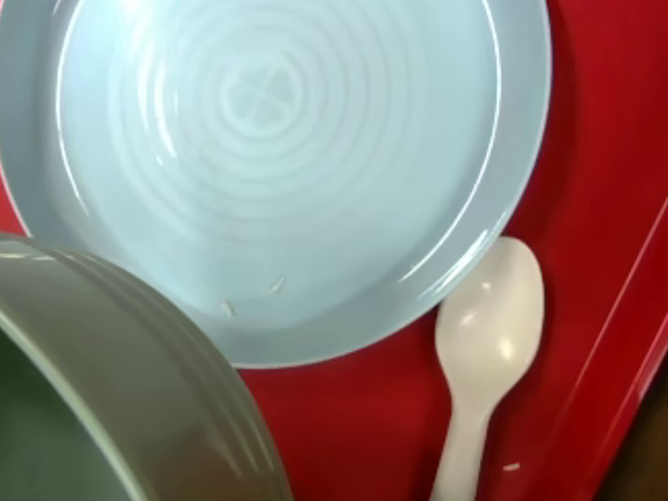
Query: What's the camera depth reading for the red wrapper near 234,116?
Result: not visible
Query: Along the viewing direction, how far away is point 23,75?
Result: about 23.7 cm
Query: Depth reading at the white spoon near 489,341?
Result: about 21.6 cm
